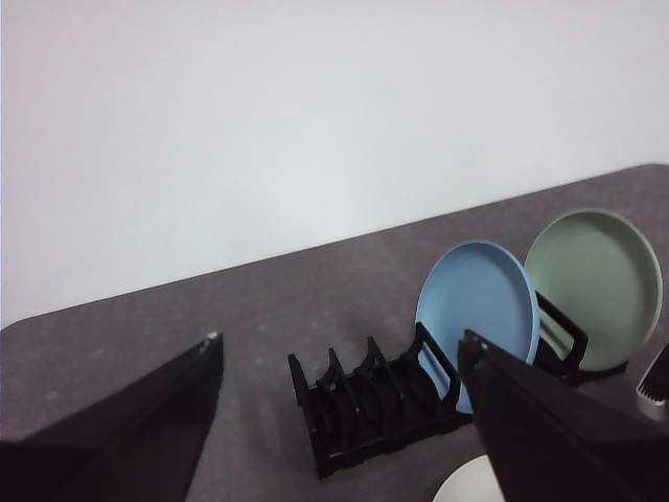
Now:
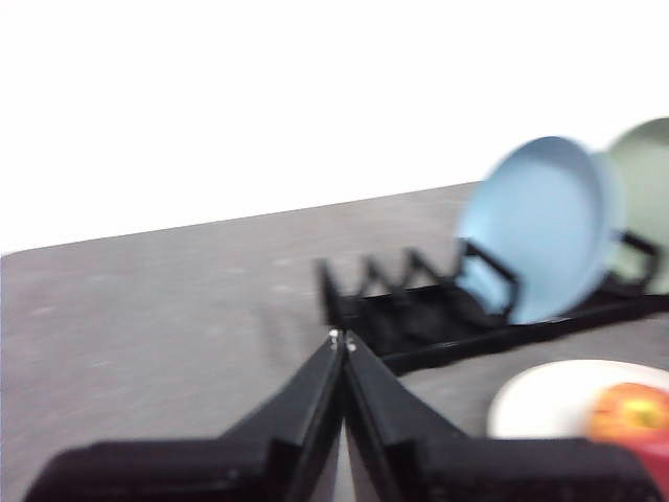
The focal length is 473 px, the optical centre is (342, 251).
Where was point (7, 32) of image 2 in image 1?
out of view
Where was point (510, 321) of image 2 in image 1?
[455, 407]
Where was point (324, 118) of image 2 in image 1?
[297, 174]
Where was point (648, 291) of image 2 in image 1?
[577, 368]
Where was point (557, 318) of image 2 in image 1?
hidden
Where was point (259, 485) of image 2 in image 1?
on the gripper
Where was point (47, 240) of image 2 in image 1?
[50, 305]
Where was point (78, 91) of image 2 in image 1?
[63, 176]
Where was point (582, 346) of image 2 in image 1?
hidden
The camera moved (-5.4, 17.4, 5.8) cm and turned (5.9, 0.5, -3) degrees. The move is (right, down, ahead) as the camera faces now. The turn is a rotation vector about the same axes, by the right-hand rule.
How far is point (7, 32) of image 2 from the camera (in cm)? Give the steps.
In image 1: out of view, so can't triangulate
Estimated depth ~ 66.1 cm
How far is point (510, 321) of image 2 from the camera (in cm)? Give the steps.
In image 1: (455, 407)
Lens distortion: small
Corrected for the turn = (455, 407) rotated by (-5.9, -0.5, 3) degrees = (445, 469)
Shift in y = 469 - 321 = 148 px
Pixels from centre = 469 - 251 = 218 px
Depth = (focal length * move down - pixels from centre * move ahead) / shift = (473 * 17.4 - 218 * 5.8) / 148 = (8230.2 - 1264.4) / 148 = 6965.8 / 148 = 47.1 cm
